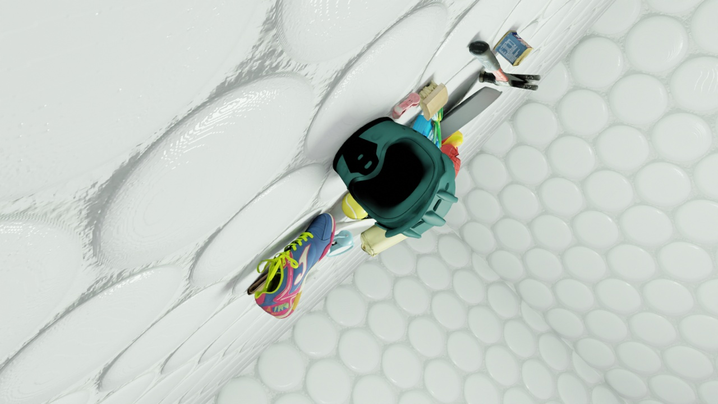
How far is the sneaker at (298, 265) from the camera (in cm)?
102.8
